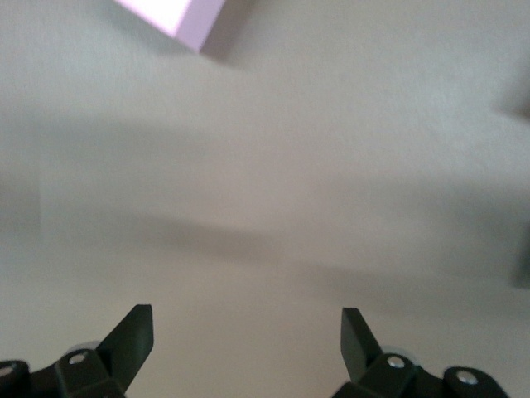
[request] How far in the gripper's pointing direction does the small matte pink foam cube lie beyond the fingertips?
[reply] 0.045 m.
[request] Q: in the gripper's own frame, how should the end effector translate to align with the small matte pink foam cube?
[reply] Left by 0.040 m, up by 0.170 m.
